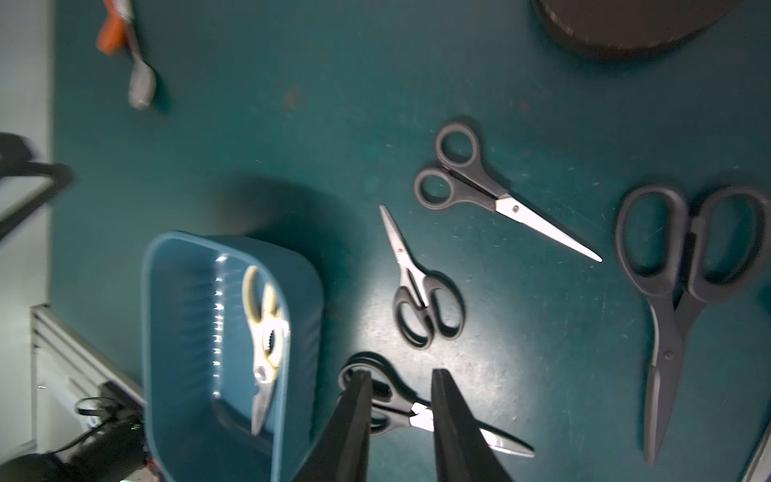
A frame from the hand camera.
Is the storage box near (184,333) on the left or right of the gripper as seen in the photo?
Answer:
left
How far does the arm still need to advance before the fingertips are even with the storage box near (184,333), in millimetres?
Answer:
147
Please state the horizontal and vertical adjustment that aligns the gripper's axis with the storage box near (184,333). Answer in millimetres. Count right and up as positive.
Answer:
-214, -122
